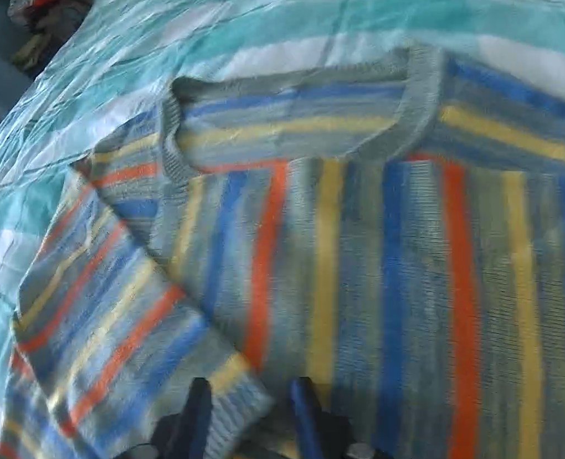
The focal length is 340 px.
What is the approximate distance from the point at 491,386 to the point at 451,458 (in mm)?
27

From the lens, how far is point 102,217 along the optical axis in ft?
0.69

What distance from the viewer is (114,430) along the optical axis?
131 mm

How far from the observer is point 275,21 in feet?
0.83

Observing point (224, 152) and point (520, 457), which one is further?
point (224, 152)

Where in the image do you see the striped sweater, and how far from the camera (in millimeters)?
(436, 280), 112 millimeters

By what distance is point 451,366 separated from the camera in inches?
3.85

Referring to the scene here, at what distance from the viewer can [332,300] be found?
0.412 feet

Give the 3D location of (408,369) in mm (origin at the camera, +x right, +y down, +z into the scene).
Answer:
(44, 45, 103)

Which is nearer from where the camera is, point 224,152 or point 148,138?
point 224,152

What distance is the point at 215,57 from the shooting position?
260 millimetres

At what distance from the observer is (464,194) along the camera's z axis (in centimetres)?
12.1

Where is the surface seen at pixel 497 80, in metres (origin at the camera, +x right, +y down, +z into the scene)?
(0.106, -0.079, 0.133)

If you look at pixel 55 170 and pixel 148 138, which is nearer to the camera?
pixel 148 138

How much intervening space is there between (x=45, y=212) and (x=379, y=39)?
32.0cm

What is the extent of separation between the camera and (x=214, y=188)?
0.594ft

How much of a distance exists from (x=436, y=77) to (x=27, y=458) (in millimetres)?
360

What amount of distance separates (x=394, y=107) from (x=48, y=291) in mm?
251
